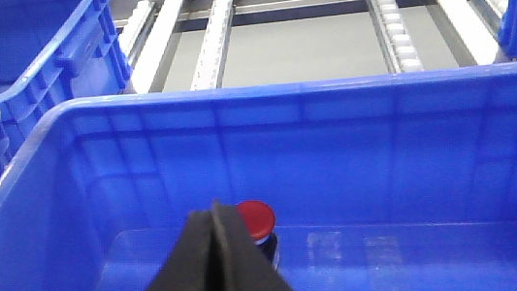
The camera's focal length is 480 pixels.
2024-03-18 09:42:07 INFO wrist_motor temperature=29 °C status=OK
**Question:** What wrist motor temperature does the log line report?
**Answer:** 29 °C

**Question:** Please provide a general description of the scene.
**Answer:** The view looks into a blue plastic bin that holds a round object with a red top and a black lower part. A dark, blurred gripper part extends up from the bottom edge of the photo. Behind the bin are pale metallic rails, a grey surface and other blue plastic parts.

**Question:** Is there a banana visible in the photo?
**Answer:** No, there is no banana visible in the photo.

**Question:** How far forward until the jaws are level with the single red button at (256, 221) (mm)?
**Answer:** Approx. 229 millimetres

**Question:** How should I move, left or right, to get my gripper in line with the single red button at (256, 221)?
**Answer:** Right

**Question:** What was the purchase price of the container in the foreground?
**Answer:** The price of the container cannot be determined from the photo.

